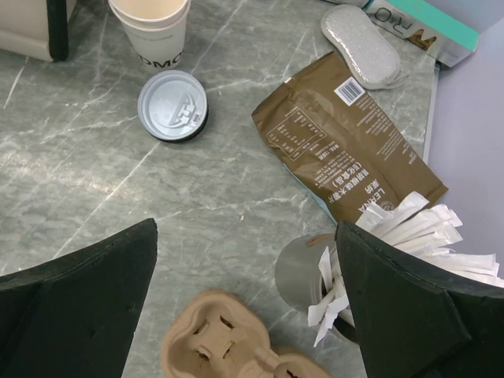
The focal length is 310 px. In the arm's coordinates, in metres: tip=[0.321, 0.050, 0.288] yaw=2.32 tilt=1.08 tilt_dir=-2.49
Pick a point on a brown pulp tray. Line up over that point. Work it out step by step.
Brown pulp tray: pixel (217, 339)
Going straight down, the gripper lands at: (219, 240)
Gap right in the image: about 0.000 m
Gap up in the image: about -0.117 m
Image right, in the arm's axes = (cos(yaw), sin(yaw)) = (cos(2.32), sin(2.32)) = (-0.681, 0.732)
Image up, in the arm's axes = (-sin(yaw), cos(yaw)) = (-0.732, -0.681)
Move = gap right * image right + gap up * image up = 0.000 * (-0.681, 0.732) + (-0.117) * (-0.732, -0.681) = (0.086, 0.080) m
Target = tip + move = (0.321, 0.050) + (0.086, 0.080) = (0.407, 0.130) m
Distance to move = sqrt(0.086^2 + 0.080^2) = 0.117 m
Lined up before moving (within 0.02 m)? 0.117 >= 0.02, so no
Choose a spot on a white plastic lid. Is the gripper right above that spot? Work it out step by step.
White plastic lid: pixel (172, 100)
Going straight down, the gripper lands at: (219, 240)
Gap right in the image: about -0.070 m
Gap up in the image: about 0.183 m
Image right, in the arm's axes = (cos(yaw), sin(yaw)) = (cos(2.32), sin(2.32)) = (-0.681, 0.732)
Image up, in the arm's axes = (-sin(yaw), cos(yaw)) = (-0.732, -0.681)
Move = gap right * image right + gap up * image up = -0.070 * (-0.681, 0.732) + 0.183 * (-0.732, -0.681) = (-0.086, -0.176) m
Target = tip + move = (0.321, 0.050) + (-0.086, -0.176) = (0.235, -0.126) m
Distance to move = sqrt((-0.086)^2 + (-0.176)^2) = 0.196 m
Lined up (within 0.02 m)? 0.196 >= 0.02, so no
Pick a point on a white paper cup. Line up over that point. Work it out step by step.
White paper cup: pixel (158, 46)
Going straight down, the gripper lands at: (219, 240)
Gap right in the image: about -0.085 m
Gap up in the image: about 0.229 m
Image right, in the arm's axes = (cos(yaw), sin(yaw)) = (cos(2.32), sin(2.32)) = (-0.681, 0.732)
Image up, in the arm's axes = (-sin(yaw), cos(yaw)) = (-0.732, -0.681)
Move = gap right * image right + gap up * image up = -0.085 * (-0.681, 0.732) + 0.229 * (-0.732, -0.681) = (-0.110, -0.218) m
Target = tip + move = (0.321, 0.050) + (-0.110, -0.218) = (0.211, -0.168) m
Distance to move = sqrt((-0.110)^2 + (-0.218)^2) = 0.244 m
Lined up before moving (within 0.02 m)? 0.244 >= 0.02, so no
